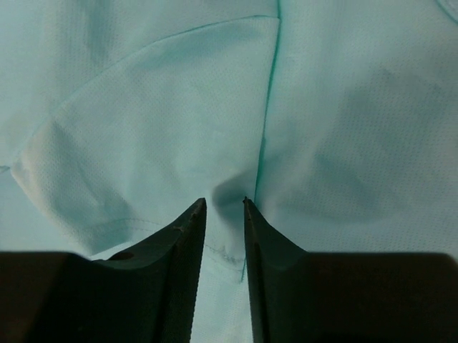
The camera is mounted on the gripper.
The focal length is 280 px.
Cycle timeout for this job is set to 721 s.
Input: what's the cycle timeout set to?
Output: 721 s
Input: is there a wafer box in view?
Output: No, there's no wafer box in view.
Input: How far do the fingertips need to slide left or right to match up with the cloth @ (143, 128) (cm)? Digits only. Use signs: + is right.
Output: -5
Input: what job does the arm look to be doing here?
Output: handling or folding fabric
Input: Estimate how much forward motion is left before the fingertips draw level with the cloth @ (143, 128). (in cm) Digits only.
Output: 4
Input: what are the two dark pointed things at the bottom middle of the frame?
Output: gripper fingers
